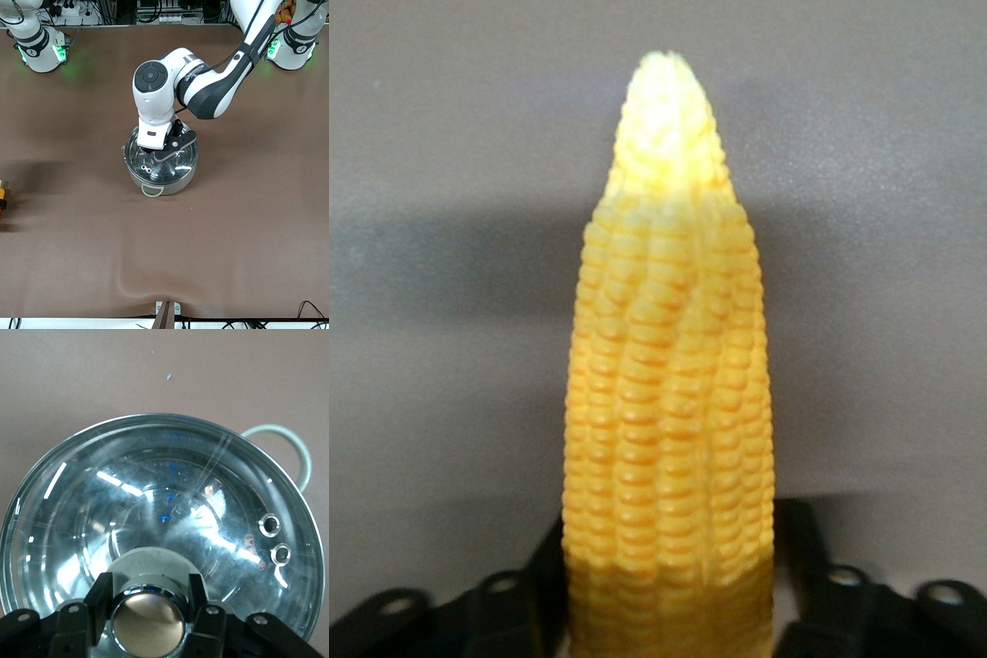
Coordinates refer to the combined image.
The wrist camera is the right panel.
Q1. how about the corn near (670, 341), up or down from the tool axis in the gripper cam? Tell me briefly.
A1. Up, as the camera sees it.

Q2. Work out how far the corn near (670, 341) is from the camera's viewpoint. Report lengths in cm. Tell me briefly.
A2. Maybe 10.0 cm.

